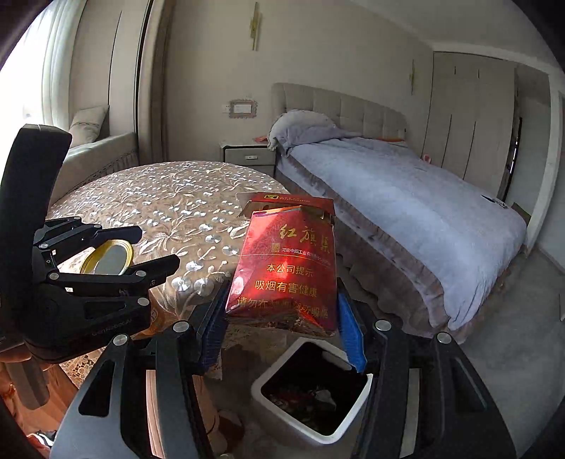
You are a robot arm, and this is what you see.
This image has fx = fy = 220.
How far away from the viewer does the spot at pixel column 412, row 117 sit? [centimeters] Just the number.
243.3

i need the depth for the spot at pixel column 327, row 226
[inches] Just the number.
4.8

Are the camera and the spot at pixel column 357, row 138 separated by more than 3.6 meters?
no

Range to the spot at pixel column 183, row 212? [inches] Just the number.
15.5

